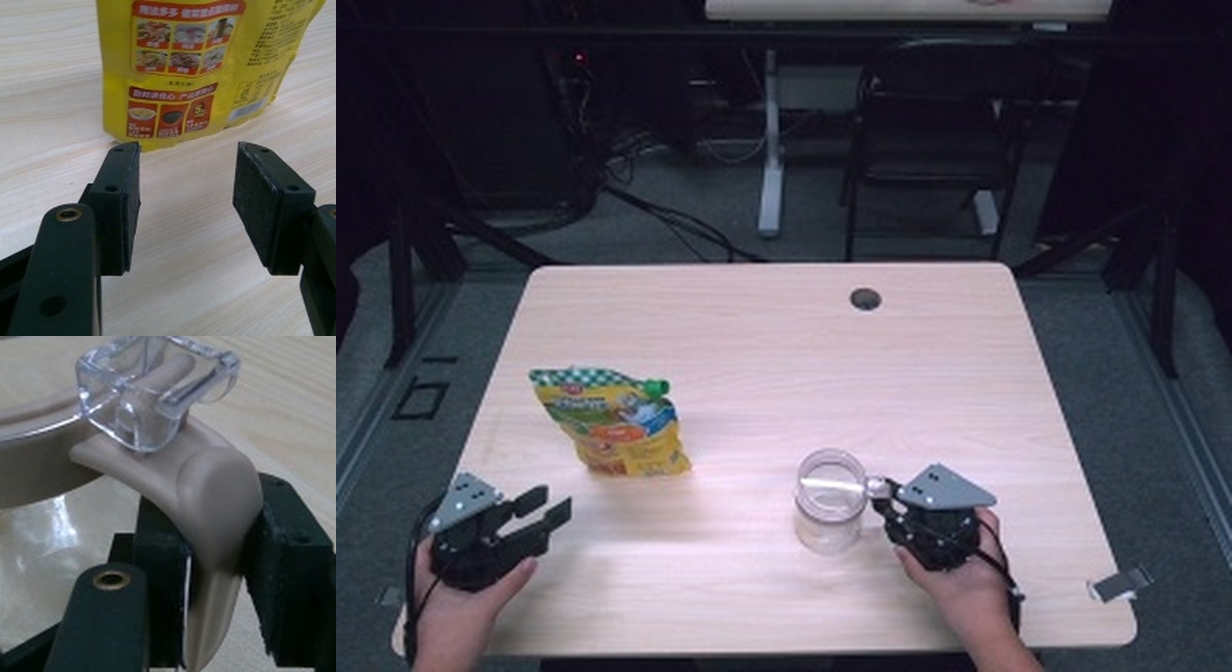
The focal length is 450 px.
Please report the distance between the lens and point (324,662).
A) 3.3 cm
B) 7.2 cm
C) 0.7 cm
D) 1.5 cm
B
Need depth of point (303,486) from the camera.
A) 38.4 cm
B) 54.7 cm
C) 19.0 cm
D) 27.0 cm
C
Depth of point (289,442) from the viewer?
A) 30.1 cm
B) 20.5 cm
B
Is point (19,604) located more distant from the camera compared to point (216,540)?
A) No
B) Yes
B
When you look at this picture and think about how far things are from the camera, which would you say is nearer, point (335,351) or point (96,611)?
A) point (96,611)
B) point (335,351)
A
